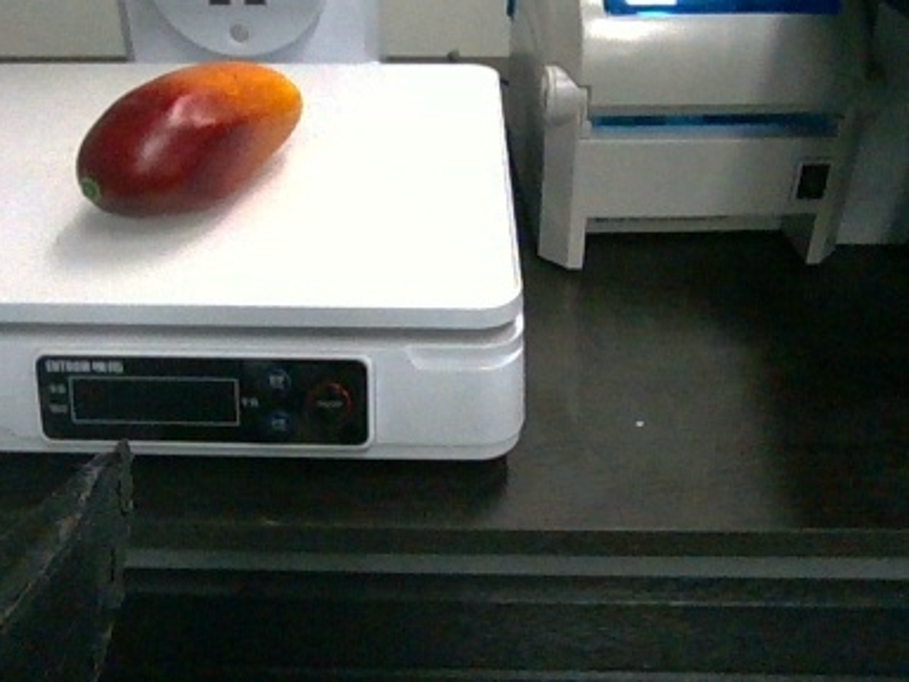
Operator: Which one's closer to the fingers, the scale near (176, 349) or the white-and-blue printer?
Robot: The scale
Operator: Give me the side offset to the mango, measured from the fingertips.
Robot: Left: 11.2 centimetres
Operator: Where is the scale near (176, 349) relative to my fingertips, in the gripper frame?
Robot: Left: 10.8 centimetres, then down: 14.5 centimetres, then forward: 22.7 centimetres
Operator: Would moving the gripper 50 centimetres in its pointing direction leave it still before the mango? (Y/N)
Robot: N
